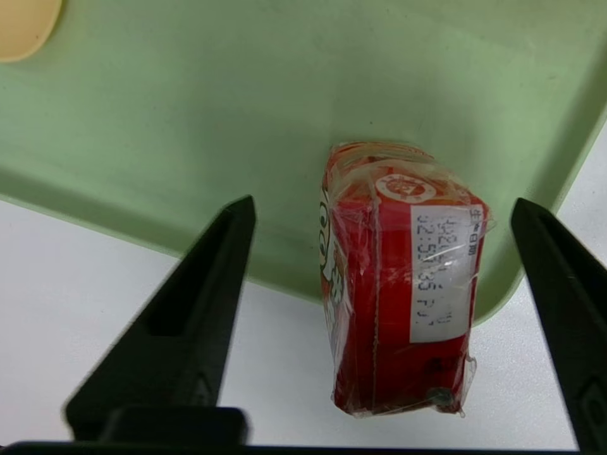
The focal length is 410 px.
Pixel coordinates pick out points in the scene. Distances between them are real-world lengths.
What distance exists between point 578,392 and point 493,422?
0.369 feet

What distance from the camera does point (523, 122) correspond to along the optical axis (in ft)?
0.469

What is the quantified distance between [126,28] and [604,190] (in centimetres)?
18.5

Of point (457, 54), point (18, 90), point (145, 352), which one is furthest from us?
point (18, 90)

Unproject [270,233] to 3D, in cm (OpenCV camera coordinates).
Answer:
(-1.2, 0.2, 16.6)

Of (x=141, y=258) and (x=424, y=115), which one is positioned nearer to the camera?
(x=424, y=115)

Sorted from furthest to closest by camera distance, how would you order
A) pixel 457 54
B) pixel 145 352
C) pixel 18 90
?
pixel 18 90 → pixel 457 54 → pixel 145 352

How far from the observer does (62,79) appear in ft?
0.522

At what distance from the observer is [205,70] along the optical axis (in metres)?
0.152

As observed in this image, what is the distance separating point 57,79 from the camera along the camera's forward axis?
15.9 cm

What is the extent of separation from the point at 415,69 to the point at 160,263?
12.6cm

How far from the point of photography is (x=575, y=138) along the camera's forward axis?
141 mm

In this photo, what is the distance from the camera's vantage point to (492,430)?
179mm

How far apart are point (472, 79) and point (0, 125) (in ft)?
0.574

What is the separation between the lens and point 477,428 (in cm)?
18.0

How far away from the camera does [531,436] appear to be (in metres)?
0.178

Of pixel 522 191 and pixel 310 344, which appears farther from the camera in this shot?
pixel 310 344

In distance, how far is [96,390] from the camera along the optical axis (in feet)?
0.236

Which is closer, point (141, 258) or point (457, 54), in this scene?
point (457, 54)

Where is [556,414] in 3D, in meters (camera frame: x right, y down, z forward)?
(0.115, 0.085, 0.174)

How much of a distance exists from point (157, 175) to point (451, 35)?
12.0cm

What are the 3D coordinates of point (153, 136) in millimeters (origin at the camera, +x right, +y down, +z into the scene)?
(-56, -34, 161)
